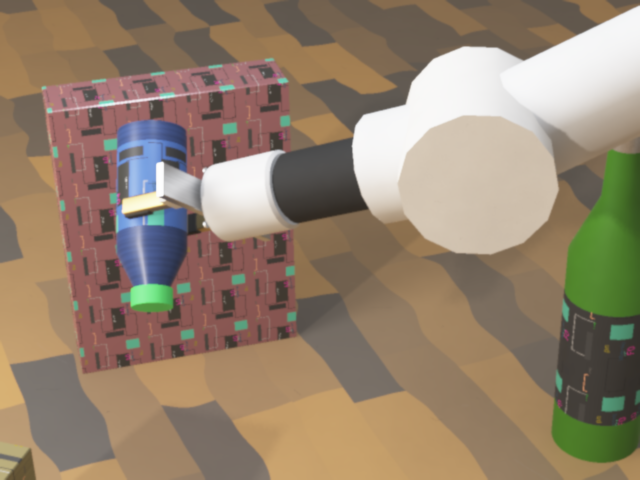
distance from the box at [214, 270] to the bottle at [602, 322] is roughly 1.2 ft
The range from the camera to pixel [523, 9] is 6.8 ft.
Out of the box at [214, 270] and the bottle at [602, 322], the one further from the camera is the box.
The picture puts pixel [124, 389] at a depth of 4.0 ft.
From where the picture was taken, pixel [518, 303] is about 4.4 ft away.
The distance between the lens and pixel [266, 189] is 2.9 ft.
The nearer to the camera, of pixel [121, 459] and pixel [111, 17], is pixel [121, 459].
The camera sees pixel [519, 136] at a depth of 2.5 ft.
